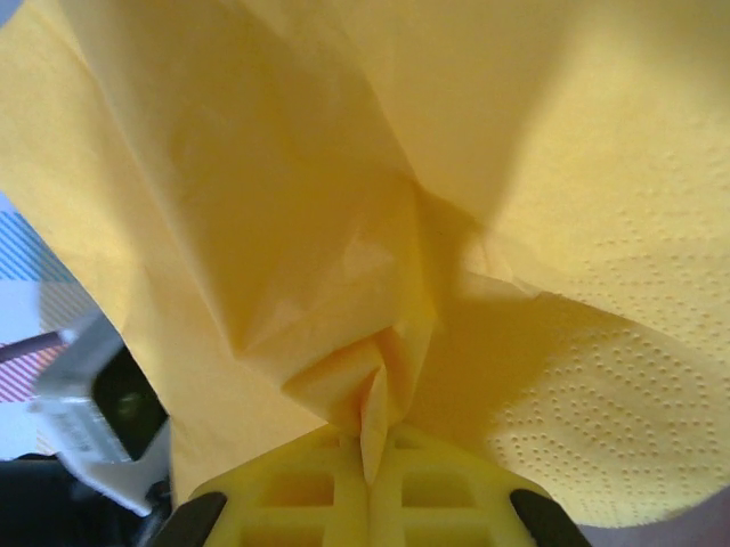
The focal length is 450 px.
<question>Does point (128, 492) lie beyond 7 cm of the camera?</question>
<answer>Yes.</answer>
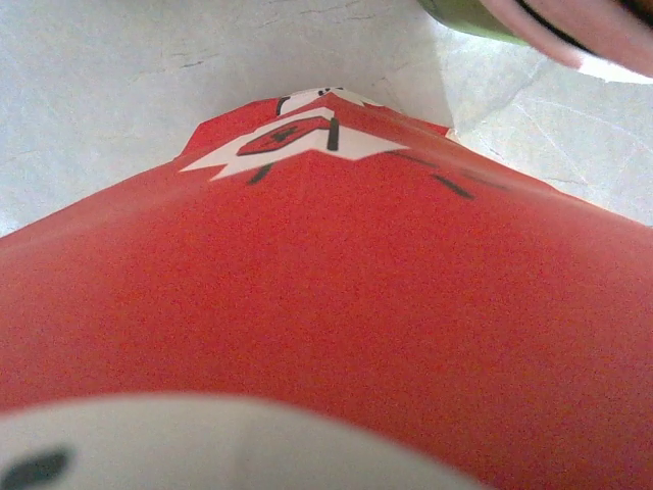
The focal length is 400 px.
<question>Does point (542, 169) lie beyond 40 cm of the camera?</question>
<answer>No.</answer>
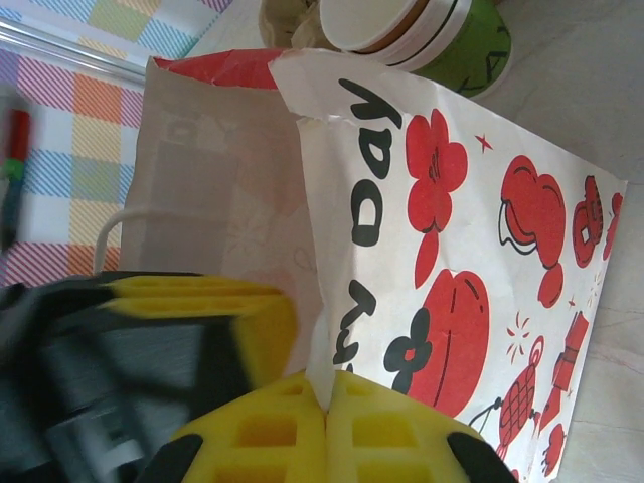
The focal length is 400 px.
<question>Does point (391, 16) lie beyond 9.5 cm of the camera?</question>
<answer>Yes.</answer>
